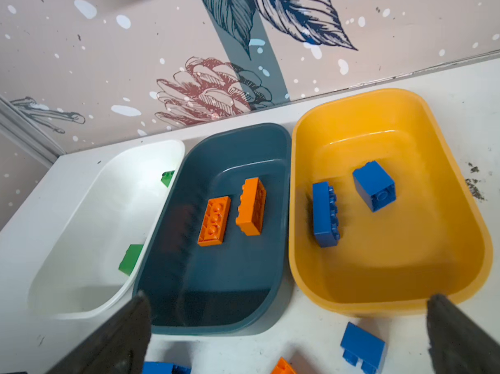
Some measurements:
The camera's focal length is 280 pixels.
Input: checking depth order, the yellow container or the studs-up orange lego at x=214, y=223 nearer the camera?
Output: yellow container
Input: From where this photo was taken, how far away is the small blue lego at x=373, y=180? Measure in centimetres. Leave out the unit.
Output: 31.2
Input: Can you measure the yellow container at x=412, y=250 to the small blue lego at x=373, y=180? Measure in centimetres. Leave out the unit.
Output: 7.7
